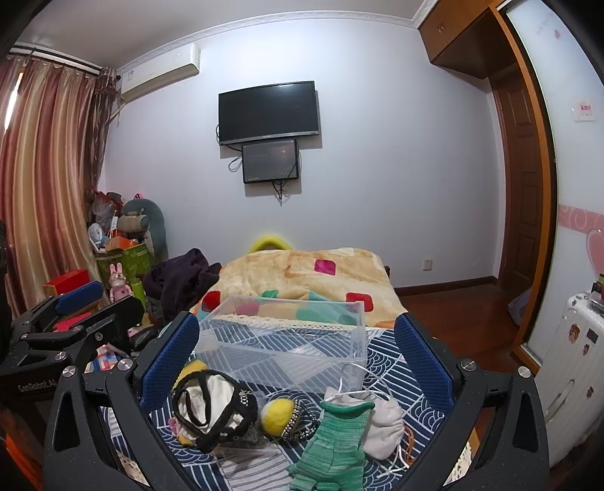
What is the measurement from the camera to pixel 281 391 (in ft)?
0.943

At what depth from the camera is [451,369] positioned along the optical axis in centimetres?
6.4

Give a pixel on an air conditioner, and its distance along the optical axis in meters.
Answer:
(161,77), 1.353 meters

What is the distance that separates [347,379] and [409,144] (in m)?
1.764

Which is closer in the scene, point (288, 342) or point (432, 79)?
point (288, 342)

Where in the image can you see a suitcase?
(574, 370)

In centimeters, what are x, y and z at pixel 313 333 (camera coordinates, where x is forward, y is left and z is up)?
(43.2, -3.6, -16.0)

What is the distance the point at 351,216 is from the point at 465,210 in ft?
3.409

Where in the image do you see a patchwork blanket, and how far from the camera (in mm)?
(313, 280), 804 mm

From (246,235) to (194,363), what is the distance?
151.3 centimetres

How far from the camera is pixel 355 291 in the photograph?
0.748m

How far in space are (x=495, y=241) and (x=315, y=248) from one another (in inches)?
69.71

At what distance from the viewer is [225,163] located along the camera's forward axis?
1626 mm

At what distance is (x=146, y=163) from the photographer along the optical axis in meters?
1.645

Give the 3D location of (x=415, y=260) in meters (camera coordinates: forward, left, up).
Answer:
(1.725, -0.976, -0.076)

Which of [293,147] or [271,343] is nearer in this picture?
[271,343]

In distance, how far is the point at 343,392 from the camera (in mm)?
269

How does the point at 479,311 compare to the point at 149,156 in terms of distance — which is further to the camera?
the point at 149,156

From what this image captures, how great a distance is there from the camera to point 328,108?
1473 mm

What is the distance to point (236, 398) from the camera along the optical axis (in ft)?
0.712
